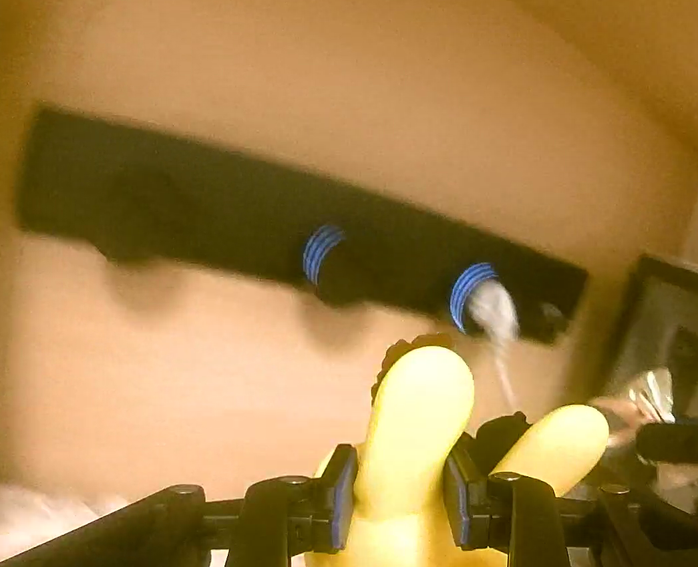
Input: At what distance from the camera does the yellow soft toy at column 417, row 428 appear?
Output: 122 millimeters
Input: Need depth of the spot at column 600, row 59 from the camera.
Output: 395 millimeters
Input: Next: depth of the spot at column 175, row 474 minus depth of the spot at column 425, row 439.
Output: 248 millimeters
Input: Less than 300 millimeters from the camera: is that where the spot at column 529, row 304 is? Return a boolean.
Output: false
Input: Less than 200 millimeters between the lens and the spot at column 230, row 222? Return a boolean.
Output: false
